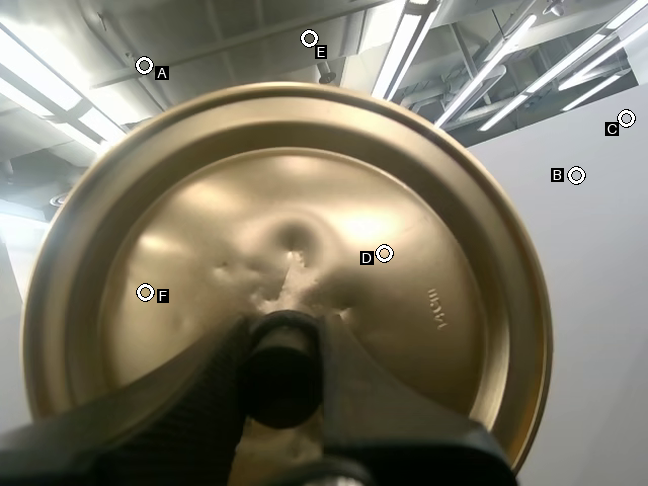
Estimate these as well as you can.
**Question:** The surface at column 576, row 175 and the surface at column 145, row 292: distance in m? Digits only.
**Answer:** 0.62

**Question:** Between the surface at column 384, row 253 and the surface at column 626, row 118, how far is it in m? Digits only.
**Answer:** 0.65

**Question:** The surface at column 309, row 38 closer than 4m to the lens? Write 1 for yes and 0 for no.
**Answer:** 1

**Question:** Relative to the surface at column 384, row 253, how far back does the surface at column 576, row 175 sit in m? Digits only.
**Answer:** 0.43

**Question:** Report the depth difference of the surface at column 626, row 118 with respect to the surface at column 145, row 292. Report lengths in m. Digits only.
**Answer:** 0.45

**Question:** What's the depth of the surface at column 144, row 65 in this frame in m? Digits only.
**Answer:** 2.06

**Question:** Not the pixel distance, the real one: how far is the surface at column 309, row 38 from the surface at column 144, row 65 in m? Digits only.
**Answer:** 0.92

